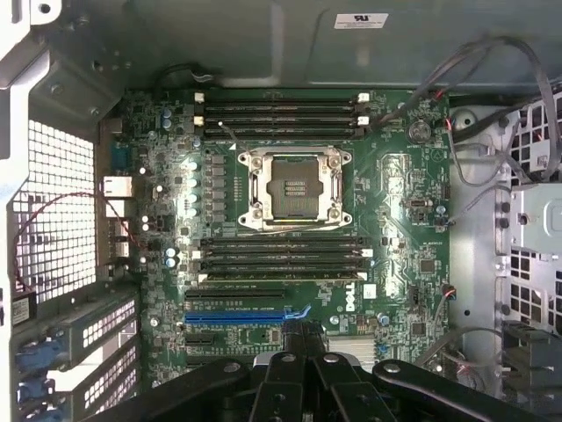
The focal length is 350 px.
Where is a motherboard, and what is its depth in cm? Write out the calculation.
Location: (285, 208)
Edges: (138, 239), (446, 227)
Span in pixels = sqrt((446 - 138)**2 + (239 - 227)**2) = 308 px
True span ~ 28.3 cm
Depth = focal length * true span / span in pixels = 350 * 28.3 / 308 = 32.2 cm
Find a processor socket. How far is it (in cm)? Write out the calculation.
Location: (295, 188)
Edges: (248, 189), (342, 189)
Span in pixels = 342 - 248 = 94 px
True span ~ 8.4 cm
Depth = focal length * true span / span in pixels = 350 * 8.4 / 94 = 31.3 cm
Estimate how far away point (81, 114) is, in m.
0.241
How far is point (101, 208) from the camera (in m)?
0.285
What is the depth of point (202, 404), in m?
0.085
